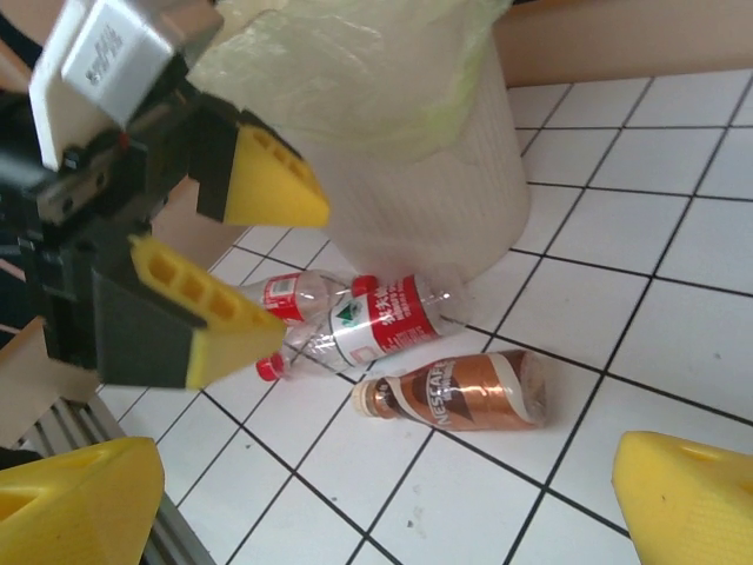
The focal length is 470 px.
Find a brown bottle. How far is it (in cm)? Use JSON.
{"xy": [487, 391], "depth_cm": 32.5}
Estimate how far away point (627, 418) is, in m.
0.33
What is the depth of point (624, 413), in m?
0.33
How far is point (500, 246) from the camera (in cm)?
47.0
